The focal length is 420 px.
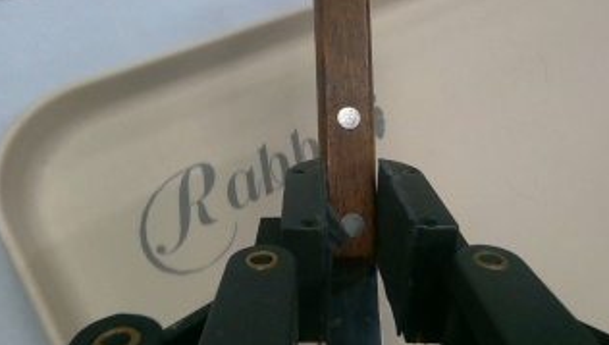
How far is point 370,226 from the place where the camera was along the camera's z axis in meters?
0.097

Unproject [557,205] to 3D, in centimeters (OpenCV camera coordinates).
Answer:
(10.4, 1.3, 16.8)

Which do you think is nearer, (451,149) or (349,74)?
(349,74)

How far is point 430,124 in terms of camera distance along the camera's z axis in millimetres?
170

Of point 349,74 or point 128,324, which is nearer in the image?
point 128,324

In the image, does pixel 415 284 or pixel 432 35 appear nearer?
pixel 415 284

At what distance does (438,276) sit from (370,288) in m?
0.027

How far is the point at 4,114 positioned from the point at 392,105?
0.446 ft

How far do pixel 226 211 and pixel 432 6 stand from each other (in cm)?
14.0

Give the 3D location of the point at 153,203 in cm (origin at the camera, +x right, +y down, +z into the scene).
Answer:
(-4.7, 1.0, 13.0)

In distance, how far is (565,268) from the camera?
0.516ft

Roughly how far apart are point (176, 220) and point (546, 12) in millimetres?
213

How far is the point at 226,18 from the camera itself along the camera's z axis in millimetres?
174

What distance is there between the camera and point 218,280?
12.6 centimetres

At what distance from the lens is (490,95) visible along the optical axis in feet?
0.605

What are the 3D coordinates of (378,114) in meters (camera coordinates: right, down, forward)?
(0.029, -0.023, 0.166)

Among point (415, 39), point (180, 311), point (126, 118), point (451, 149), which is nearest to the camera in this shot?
point (180, 311)

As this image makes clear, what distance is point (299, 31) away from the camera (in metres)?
0.170

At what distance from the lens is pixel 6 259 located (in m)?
0.118

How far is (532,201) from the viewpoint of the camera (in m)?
0.166

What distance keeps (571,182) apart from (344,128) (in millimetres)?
132

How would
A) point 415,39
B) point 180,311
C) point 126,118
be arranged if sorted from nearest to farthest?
point 180,311
point 126,118
point 415,39

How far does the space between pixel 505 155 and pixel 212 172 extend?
0.119 metres
